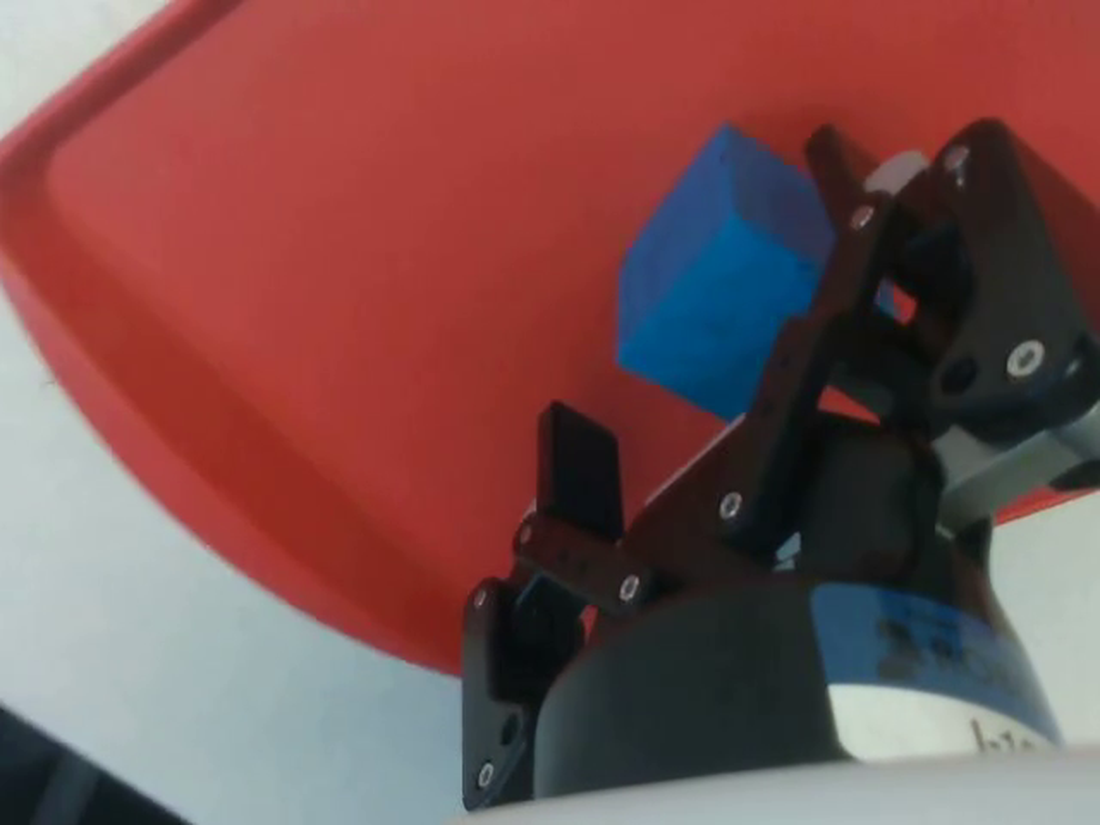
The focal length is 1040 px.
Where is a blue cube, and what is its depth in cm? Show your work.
Pixel: (722, 265)
Opposite edges: (655, 381), (786, 165)
Apparent size = √((786 - 655)² + (381 - 165)²) = 253 px
Physical size ≈ 6.0 cm
Distance = focal length · physical size / apparent size = 1040 · 6.0 / 253 = 24.7 cm
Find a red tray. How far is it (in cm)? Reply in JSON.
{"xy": [294, 258], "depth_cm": 30.5}
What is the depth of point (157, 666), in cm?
44.9
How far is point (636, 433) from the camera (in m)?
0.339
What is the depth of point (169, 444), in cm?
32.3
